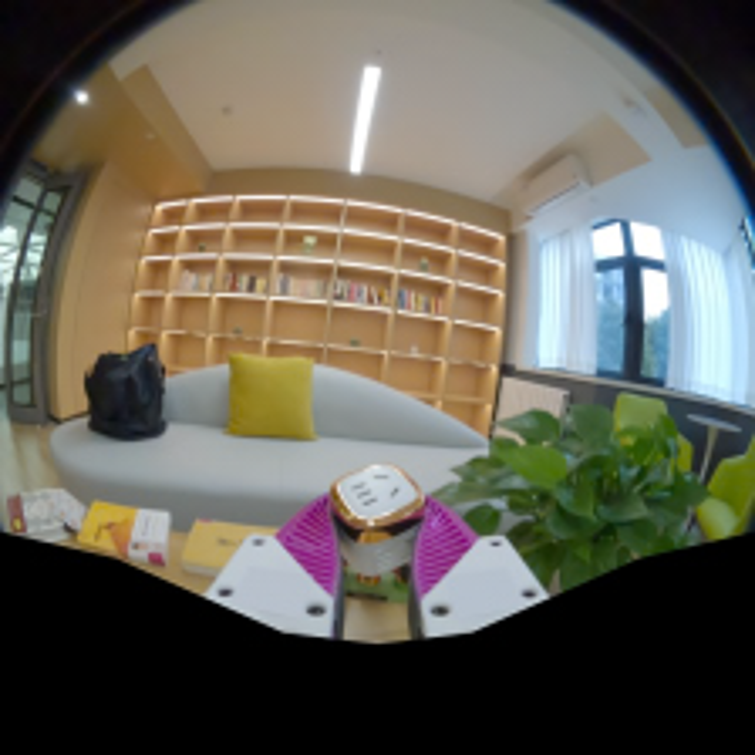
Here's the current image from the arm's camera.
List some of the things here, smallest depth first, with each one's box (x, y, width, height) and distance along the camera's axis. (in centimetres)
1. yellow book: [182, 519, 78, 57]; 37.4 cm
2. gray sofa: [51, 364, 438, 165]; 74.5 cm
3. yellow pillow: [226, 354, 91, 84]; 119.4 cm
4. white air conditioner: [522, 155, 68, 61]; 151.2 cm
5. white curtain: [536, 222, 61, 152]; 238.5 cm
6. wooden bookshelf: [128, 195, 378, 240]; 276.9 cm

